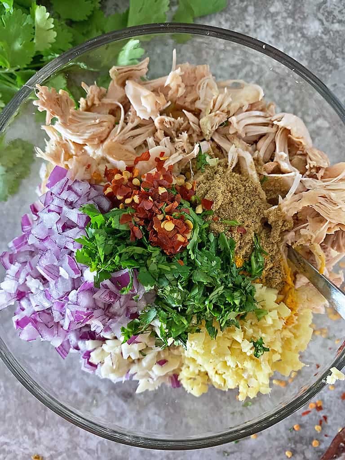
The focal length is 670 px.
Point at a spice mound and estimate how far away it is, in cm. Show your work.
Pixel: (245, 218)
Edge pixels: (209, 167), (285, 278)
Size in pixels = √((285 − 209)² + (278 − 167)²) = 135 px
True size ≈ 7.1 cm
Depth = focal length × true size ÷ size in pixels = 670 × 7.1 ÷ 135 = 35.2 cm
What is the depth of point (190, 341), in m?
0.355
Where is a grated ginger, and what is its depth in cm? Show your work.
Pixel: (238, 350)
Edge pixels: (181, 383), (311, 319)
Size in pixels = √((311 − 181)² + (383 − 319)²) = 145 px
True size ≈ 7.9 cm
Depth = focal length × true size ÷ size in pixels = 670 × 7.9 ÷ 145 = 36.5 cm
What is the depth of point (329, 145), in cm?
39.3
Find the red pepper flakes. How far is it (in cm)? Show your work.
Pixel: (152, 205)
Edge pixels: (116, 168), (187, 245)
Size in pixels = √((187 − 116)² + (245 − 168)²) = 105 px
True size ≈ 5.3 cm
Depth = focal length × true size ÷ size in pixels = 670 × 5.3 ÷ 105 = 33.8 cm
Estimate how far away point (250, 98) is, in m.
0.373
